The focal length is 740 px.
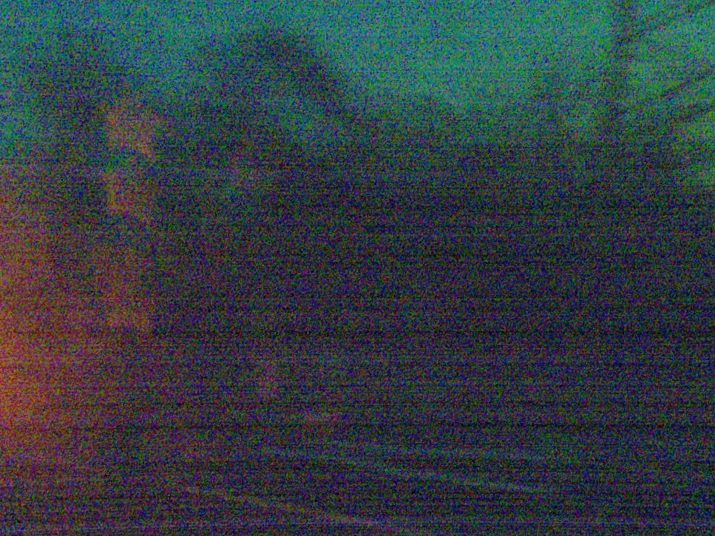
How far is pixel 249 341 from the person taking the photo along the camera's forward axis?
22.3 metres

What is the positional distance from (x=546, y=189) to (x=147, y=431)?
13752mm

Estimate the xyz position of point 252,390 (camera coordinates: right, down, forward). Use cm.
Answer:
(-248, 287, 1815)

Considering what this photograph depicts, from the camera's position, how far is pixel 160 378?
2291 centimetres

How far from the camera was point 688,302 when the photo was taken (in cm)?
2819

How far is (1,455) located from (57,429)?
271cm

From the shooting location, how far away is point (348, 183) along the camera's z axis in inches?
928

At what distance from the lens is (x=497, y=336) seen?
1940 centimetres

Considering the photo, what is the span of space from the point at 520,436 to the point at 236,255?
1645 cm

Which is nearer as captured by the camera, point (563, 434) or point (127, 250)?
point (563, 434)

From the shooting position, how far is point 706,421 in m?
10.8

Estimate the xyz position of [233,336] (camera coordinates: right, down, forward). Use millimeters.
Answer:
(-3736, 2072, 23464)

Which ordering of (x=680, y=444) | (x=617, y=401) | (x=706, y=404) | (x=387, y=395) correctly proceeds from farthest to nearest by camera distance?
(x=387, y=395), (x=617, y=401), (x=706, y=404), (x=680, y=444)

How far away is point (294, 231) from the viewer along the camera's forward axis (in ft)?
81.1

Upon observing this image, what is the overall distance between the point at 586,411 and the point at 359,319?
769cm

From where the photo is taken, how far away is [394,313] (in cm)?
1881

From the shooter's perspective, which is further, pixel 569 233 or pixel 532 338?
pixel 569 233

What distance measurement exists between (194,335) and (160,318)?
5.39 meters

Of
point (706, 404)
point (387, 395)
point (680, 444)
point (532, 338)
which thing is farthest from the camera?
point (532, 338)

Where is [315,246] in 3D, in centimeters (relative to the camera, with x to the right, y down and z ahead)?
(-115, -58, 2190)

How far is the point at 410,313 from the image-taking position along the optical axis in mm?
19684

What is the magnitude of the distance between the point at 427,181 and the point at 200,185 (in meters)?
8.01

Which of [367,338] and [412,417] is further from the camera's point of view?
[367,338]
